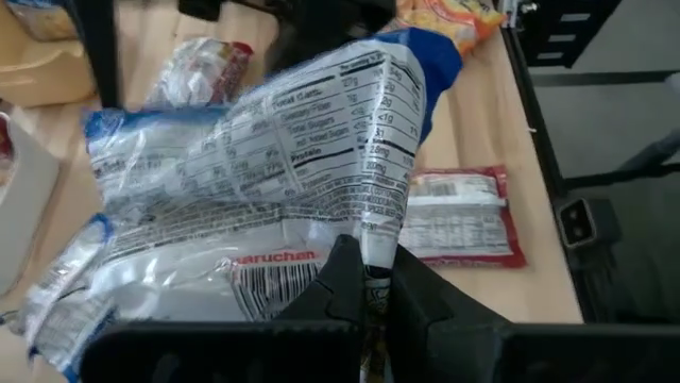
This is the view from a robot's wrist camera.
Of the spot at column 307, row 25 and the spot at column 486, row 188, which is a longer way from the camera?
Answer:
The spot at column 486, row 188
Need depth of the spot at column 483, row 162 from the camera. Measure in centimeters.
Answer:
41.6 centimetres
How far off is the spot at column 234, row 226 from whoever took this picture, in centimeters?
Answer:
13.0 centimetres
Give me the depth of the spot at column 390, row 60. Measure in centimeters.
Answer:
9.9 centimetres
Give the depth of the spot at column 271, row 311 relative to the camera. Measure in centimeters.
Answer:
11.8 centimetres
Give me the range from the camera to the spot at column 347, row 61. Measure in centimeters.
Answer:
10.4 centimetres
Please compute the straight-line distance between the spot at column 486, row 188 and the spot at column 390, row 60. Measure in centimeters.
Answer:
30.5 centimetres
